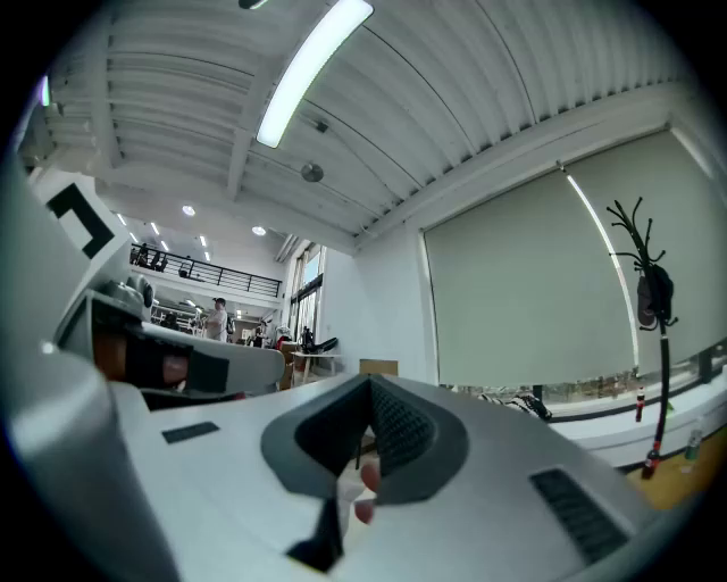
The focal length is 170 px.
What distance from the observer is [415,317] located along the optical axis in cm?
170.6

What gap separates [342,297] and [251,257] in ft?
18.74

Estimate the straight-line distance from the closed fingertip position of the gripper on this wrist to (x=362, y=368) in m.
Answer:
2.15

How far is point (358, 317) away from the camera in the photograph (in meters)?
2.40

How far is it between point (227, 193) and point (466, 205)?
267.2 cm

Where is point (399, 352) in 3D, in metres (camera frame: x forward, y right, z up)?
(1.750, 0.322, -0.677)

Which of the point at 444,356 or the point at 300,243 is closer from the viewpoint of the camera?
the point at 444,356

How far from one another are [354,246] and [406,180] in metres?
1.29

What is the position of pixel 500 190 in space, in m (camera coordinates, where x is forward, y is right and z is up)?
(1.317, 1.312, 0.994)

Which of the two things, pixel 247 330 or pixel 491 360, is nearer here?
pixel 491 360

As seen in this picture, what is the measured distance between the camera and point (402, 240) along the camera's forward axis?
6.837 ft

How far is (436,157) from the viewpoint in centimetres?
143.0

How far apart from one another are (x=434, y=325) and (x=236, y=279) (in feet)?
23.60

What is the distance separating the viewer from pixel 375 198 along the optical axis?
199.4 cm

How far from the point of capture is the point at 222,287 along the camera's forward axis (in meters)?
5.35

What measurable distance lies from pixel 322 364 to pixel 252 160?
3.05m

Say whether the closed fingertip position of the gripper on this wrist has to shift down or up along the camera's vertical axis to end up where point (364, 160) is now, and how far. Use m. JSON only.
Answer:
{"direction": "up", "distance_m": 1.363}

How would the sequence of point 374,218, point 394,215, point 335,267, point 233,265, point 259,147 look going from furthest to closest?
point 233,265 → point 335,267 → point 374,218 → point 394,215 → point 259,147

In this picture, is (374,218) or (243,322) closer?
(374,218)

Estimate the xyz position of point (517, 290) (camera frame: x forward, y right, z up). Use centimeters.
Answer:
(115.9, 123.1, -0.6)

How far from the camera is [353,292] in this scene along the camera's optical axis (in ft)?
8.63

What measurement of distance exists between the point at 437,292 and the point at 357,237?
159.3 cm

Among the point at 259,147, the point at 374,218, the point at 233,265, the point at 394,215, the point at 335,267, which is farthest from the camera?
the point at 233,265

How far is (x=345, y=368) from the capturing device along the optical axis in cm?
235.0

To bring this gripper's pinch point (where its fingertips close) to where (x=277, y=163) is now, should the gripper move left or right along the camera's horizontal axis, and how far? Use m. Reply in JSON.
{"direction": "left", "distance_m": 0.936}

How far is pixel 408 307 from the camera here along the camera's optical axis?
1807 mm

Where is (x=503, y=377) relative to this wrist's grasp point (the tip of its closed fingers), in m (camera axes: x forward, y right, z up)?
(0.986, 1.109, -0.670)
